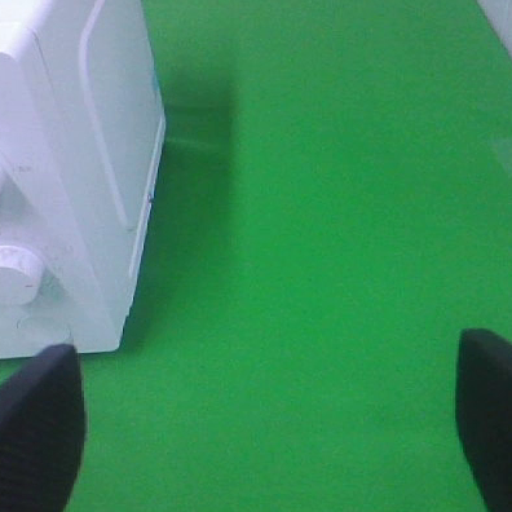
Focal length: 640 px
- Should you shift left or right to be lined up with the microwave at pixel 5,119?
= left
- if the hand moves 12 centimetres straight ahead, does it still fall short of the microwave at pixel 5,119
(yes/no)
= Yes.
